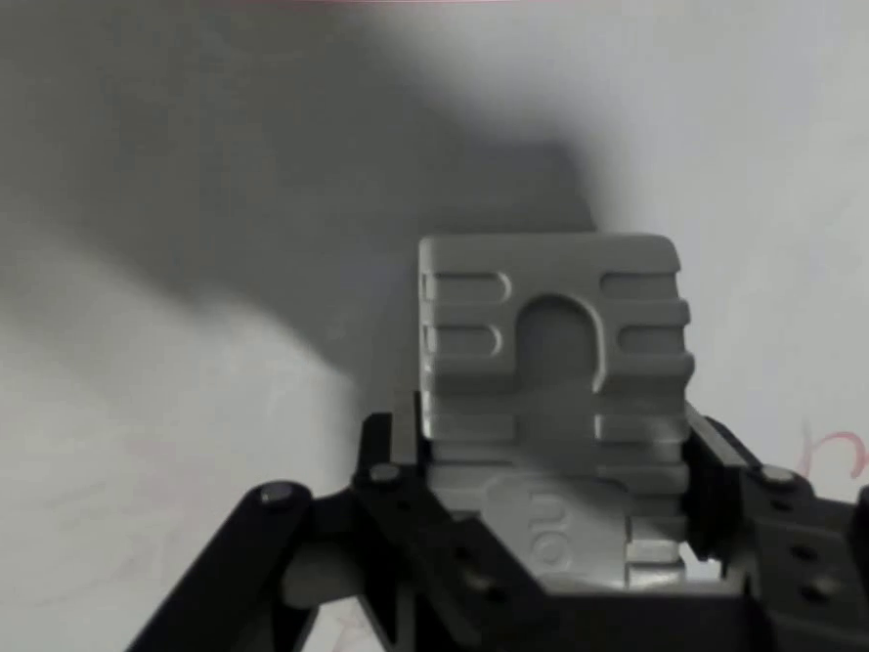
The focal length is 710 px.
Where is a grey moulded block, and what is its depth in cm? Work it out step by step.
Position in the image: (555, 360)
Opposite edges: (421, 410), (687, 410)
Apparent size = 687 − 421 = 266 px
True size ≈ 5.5 cm
Distance from the camera = focal length × true size ÷ apparent size = 710 × 5.5 ÷ 266 = 14.7 cm
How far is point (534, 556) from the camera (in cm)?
14.4
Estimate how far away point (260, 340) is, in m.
0.192
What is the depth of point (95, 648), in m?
0.208
